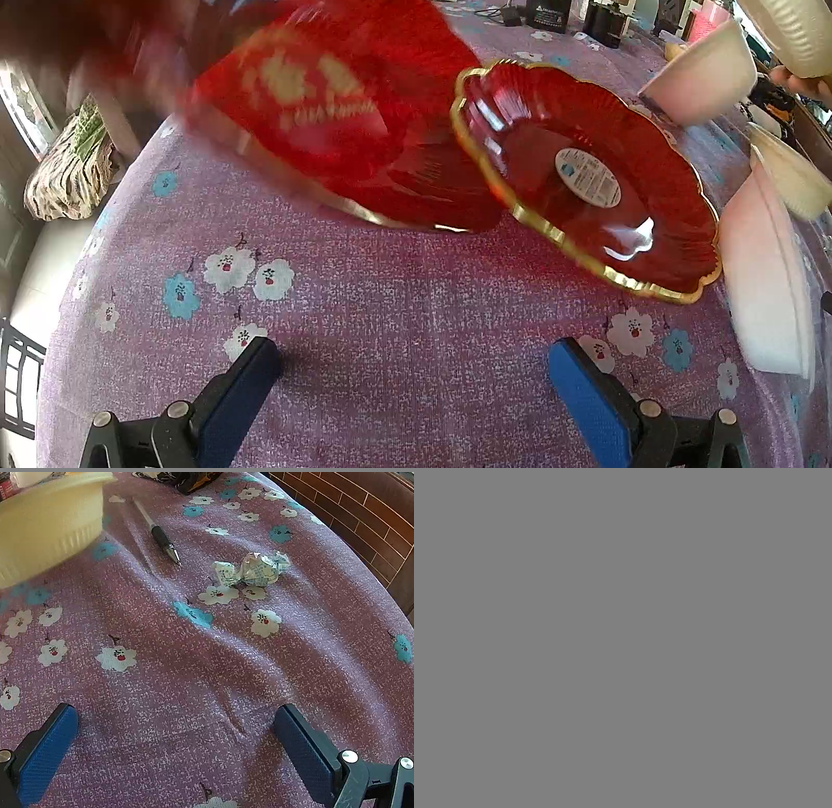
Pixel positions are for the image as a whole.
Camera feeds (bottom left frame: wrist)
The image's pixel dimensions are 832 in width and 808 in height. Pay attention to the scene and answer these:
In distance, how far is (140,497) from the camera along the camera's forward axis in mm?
223

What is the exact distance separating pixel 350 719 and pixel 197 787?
0.091m

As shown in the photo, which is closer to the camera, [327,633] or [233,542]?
[327,633]

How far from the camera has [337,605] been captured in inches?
6.05

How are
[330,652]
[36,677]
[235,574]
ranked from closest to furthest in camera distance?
[36,677] < [330,652] < [235,574]

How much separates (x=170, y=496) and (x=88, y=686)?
0.222m

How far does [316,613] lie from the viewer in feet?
0.492

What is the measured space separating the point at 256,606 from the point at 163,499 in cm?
16.9

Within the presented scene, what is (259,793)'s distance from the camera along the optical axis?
0.093 metres

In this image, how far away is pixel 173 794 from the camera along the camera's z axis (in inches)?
3.56

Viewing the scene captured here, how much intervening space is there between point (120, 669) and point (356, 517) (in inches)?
32.74

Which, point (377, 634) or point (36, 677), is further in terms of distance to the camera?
point (377, 634)

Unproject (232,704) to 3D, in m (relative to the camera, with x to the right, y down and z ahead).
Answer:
(0.014, 0.033, 0.116)

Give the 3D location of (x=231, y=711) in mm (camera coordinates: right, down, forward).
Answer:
(12, 35, 114)

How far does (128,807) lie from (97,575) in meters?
0.150

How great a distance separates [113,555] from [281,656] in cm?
14.0

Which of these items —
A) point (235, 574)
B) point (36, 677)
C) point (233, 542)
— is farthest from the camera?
point (233, 542)

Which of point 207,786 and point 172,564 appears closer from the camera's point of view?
point 207,786

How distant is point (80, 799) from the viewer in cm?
8.2

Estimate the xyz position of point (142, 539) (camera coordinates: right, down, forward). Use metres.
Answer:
(-0.052, -0.085, 0.181)

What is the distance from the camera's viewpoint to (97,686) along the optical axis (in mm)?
115

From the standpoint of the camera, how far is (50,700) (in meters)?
0.106

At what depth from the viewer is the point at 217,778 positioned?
0.096 meters
